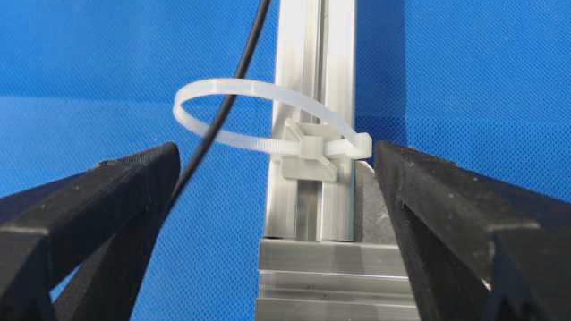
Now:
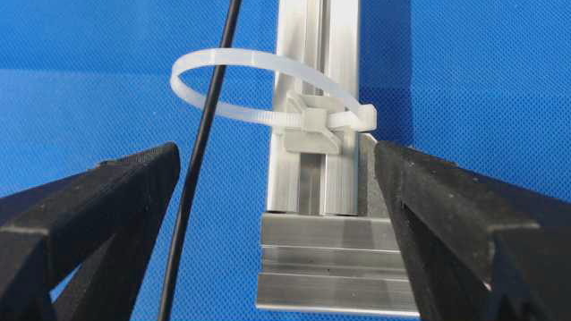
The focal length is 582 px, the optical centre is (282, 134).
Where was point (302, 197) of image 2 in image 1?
[300, 223]
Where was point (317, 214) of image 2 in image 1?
[314, 240]
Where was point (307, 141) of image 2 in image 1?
[304, 168]
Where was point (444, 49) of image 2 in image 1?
[437, 80]
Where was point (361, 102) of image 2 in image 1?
[356, 130]
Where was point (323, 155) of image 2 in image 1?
[320, 182]
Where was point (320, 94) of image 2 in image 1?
[317, 122]
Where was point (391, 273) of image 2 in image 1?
[385, 298]
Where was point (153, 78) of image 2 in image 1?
[154, 106]
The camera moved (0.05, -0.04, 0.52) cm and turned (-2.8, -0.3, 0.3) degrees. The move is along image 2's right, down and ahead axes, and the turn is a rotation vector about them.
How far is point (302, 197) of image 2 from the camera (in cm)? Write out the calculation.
In image 1: (300, 223)
Lens distortion: small
With the camera's turn undone = (300, 223) rotated by (2.8, 0.3, -0.3) degrees = (303, 194)
Disparity in y = 194 - 197 = -3 px, too small to triangulate
Depth by eye: about 19.4 cm
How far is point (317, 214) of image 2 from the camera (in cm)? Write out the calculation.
In image 1: (314, 240)
Lens distortion: small
With the camera's turn undone = (314, 240) rotated by (2.8, 0.3, -0.3) degrees = (317, 211)
Disparity in y = 211 - 214 = -3 px, too small to triangulate
Depth by eye: about 19.1 cm
